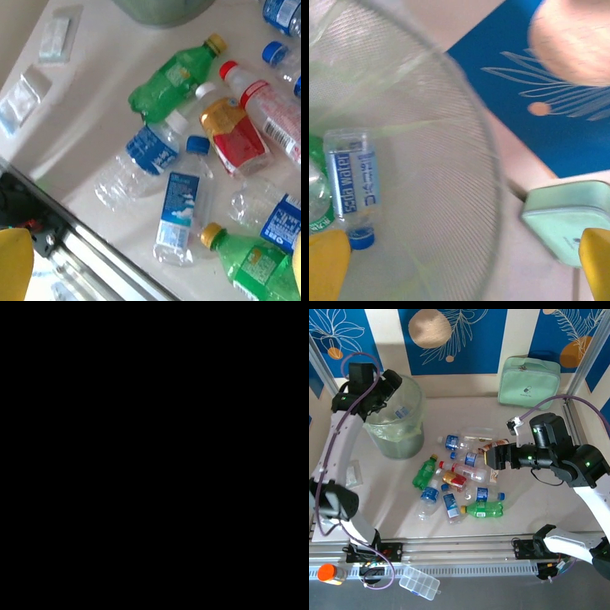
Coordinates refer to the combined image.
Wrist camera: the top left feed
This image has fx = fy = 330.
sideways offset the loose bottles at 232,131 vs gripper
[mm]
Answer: right: 84
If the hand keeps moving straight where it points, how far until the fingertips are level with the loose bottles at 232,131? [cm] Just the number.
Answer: 28
